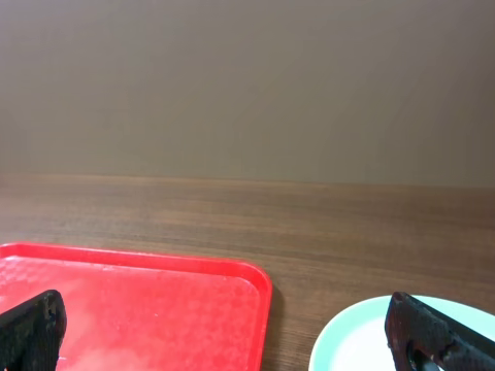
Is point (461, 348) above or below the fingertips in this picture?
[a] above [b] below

[b]

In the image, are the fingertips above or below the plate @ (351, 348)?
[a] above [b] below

[a]

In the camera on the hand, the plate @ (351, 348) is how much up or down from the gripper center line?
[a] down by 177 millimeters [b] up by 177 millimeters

[a]

